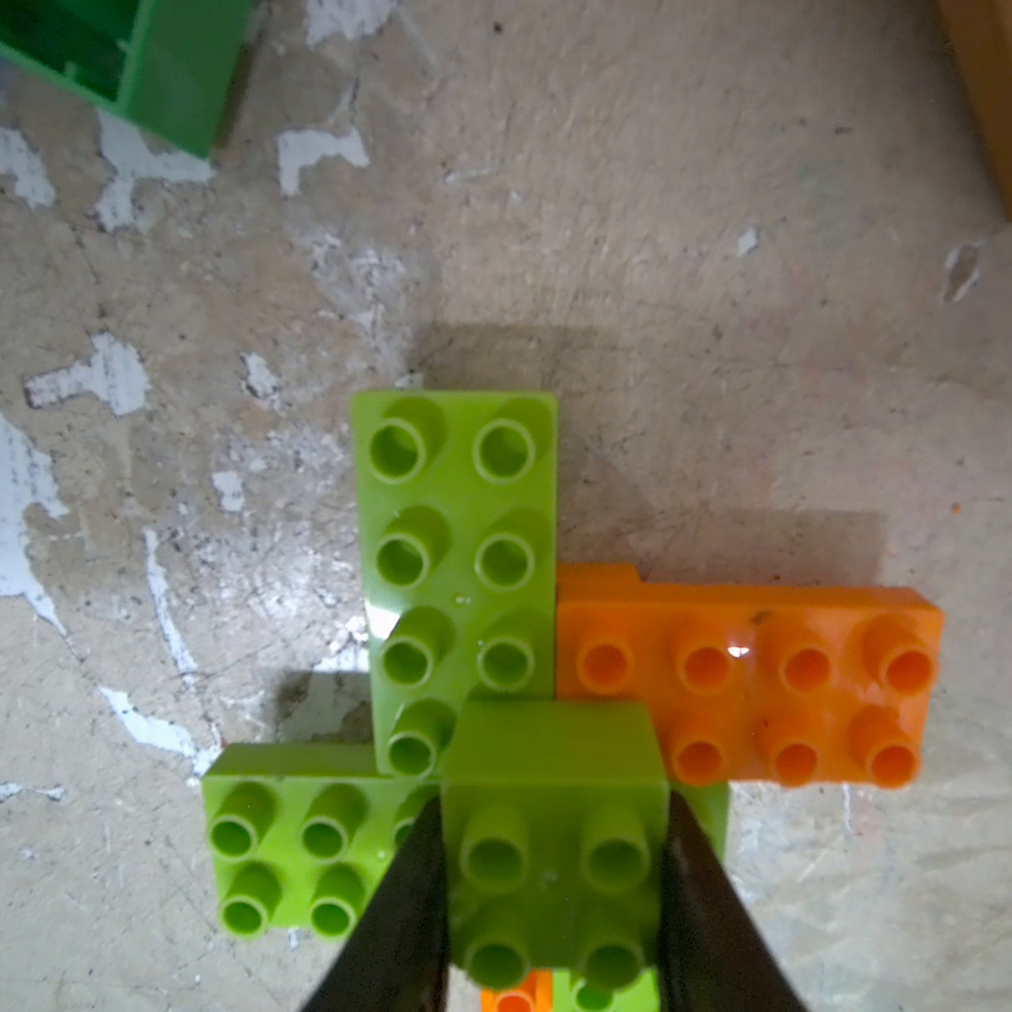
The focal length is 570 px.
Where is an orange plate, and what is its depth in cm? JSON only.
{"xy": [782, 683], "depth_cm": 9.2}
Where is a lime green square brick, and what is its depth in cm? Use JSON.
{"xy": [309, 820], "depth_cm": 10.0}
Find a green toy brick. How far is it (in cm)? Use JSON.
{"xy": [456, 454], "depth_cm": 8.7}
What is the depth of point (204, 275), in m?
0.101
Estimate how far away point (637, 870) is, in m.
0.077
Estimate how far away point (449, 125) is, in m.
0.095
